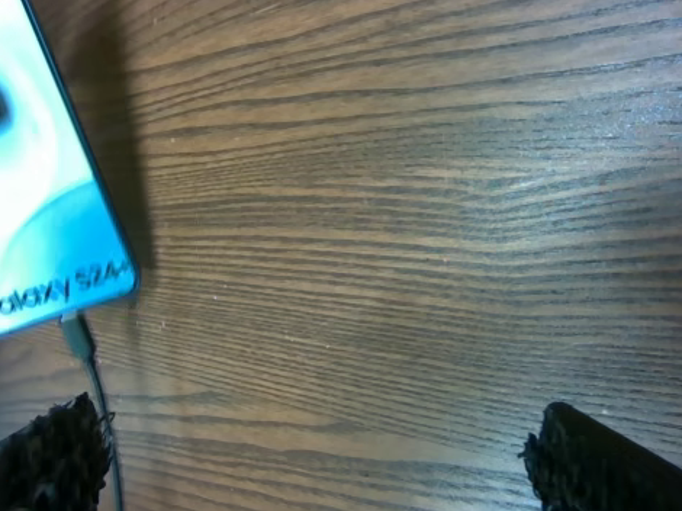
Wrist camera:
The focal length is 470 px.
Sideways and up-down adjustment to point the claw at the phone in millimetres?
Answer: Left 142 mm and up 9 mm
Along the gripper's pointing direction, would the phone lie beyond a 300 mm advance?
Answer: No
